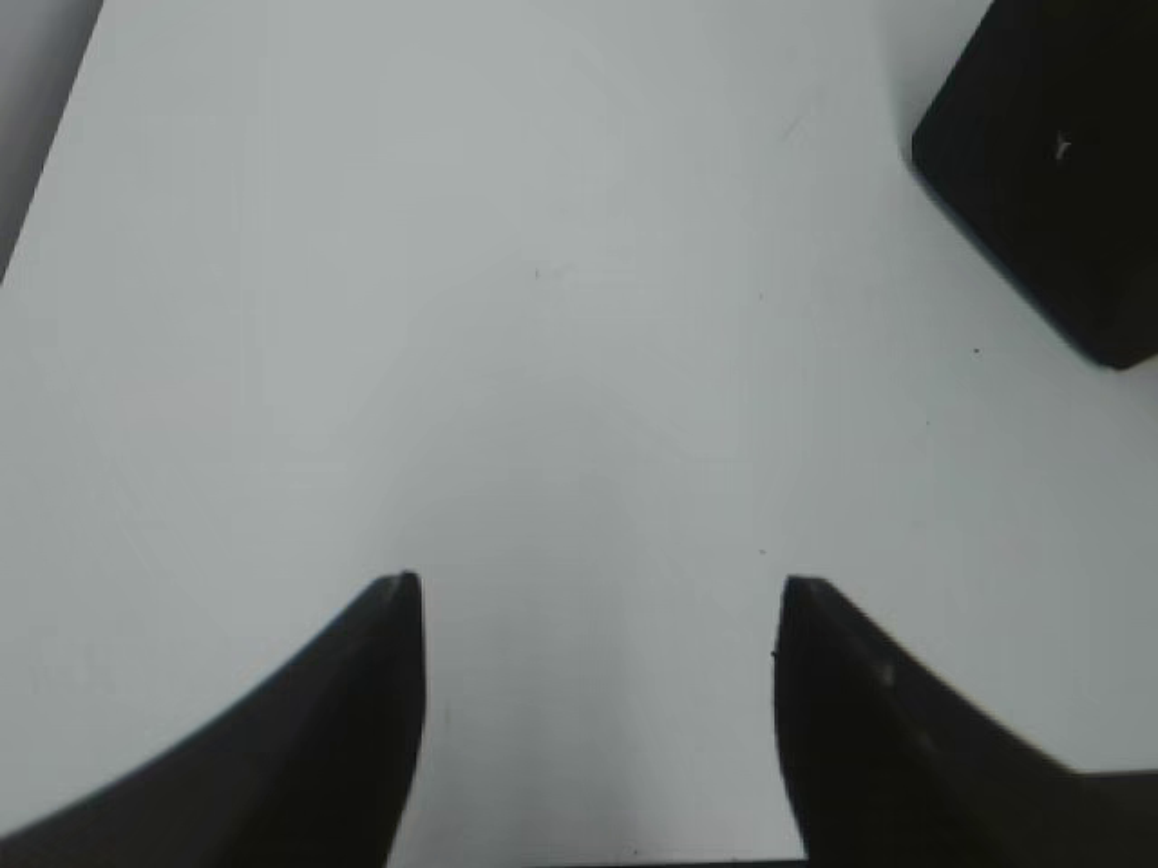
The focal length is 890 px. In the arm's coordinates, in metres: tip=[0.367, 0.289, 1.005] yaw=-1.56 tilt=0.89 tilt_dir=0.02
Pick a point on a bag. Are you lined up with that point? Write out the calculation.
Bag: pixel (1050, 163)
Where the gripper would land if lowered straight down: (596, 820)
Offset right in the image ≈ 0.182 m
Offset up in the image ≈ 0.236 m
Image right, in the arm's axes = (cos(yaw), sin(yaw)) = (cos(-1.56), sin(-1.56)) = (0.011, -1.000)
Image up, in the arm's axes = (-sin(yaw), cos(yaw)) = (1.000, 0.011)
Move = offset right × image right + offset up × image up = 0.182 × (0.011, -1.000) + 0.236 × (1.000, 0.011) = (0.238, -0.179) m
New position = tip + move = (0.367, 0.289) + (0.238, -0.179) = (0.605, 0.110) m
Distance to move = √(0.238² + (-0.179)²) = 0.298 m
Lined up (within 0.02 m)? 0.298 ≥ 0.02, so no
